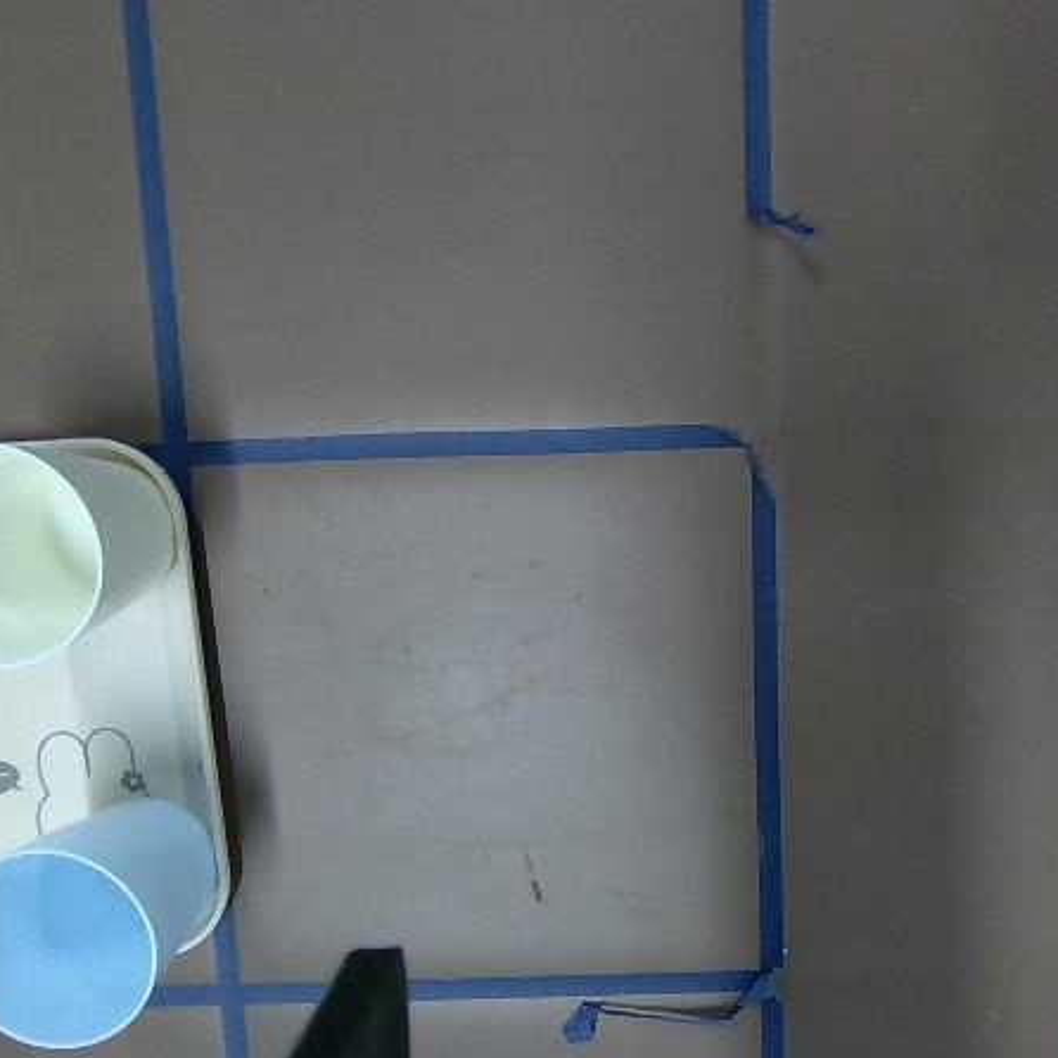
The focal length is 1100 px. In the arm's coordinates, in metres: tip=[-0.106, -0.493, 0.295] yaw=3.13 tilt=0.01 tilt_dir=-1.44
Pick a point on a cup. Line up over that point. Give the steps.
Cup: at (62, 935)
Going straight down, the gripper lands at: (704, 634)
Error right in the image ≈ -0.263 m
Error up in the image ≈ -0.113 m
Image right, in the arm's axes = (cos(yaw), sin(yaw)) = (cos(3.13), sin(3.13)) = (-1.000, 0.012)
Image up, in the arm's axes = (-sin(yaw), cos(yaw)) = (-0.012, -1.000)
Move = error right × image right + error up × image up = -0.263 × (-1.000, 0.012) + (-0.113) × (-0.012, -1.000) = (0.264, 0.110) m
Target = tip + move = (-0.106, -0.493) + (0.264, 0.110) = (0.158, -0.383) m
Distance to move = √(0.264² + 0.110²) = 0.286 m
Lined up already (within 0.02 m)? 0.286 ≥ 0.02, so no
